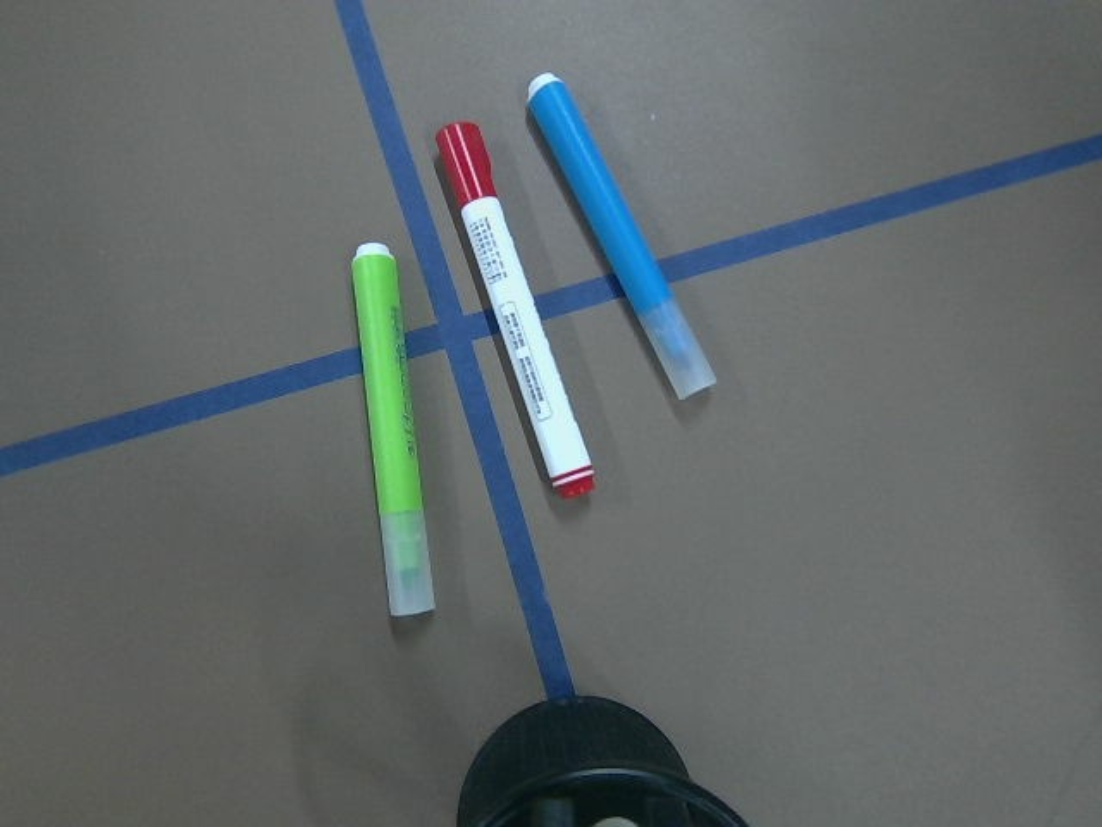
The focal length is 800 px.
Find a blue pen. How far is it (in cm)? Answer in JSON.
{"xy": [553, 107], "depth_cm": 29.8}
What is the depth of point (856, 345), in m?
0.30
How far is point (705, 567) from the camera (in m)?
0.29
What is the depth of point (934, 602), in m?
0.29
